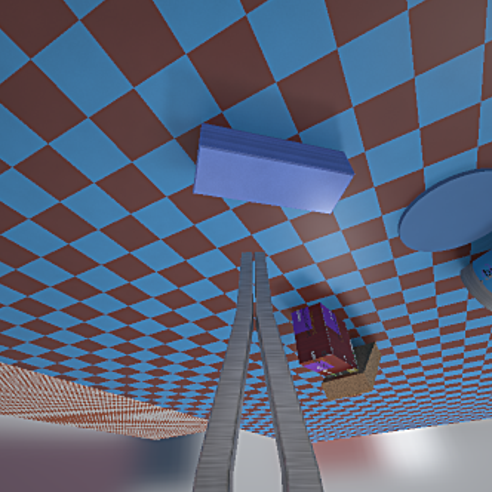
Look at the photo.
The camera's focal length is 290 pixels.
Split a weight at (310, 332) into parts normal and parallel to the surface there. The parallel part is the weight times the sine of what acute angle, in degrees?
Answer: 90°
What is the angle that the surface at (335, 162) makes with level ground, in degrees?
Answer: 90°
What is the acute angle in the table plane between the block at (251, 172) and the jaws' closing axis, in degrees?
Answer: 15°
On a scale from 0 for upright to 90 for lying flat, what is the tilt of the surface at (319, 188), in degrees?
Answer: 90°
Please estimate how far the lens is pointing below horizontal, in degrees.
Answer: 40°
